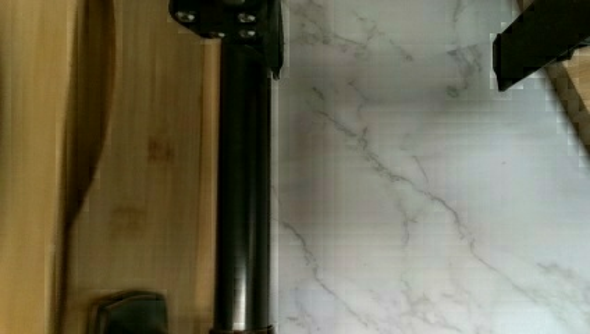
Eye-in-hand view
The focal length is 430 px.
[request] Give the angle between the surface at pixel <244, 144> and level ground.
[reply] Around 15°.
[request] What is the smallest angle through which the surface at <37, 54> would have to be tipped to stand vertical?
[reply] Around 86°.
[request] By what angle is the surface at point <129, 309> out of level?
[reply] Around 90°.
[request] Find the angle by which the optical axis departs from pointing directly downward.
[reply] Around 17°.
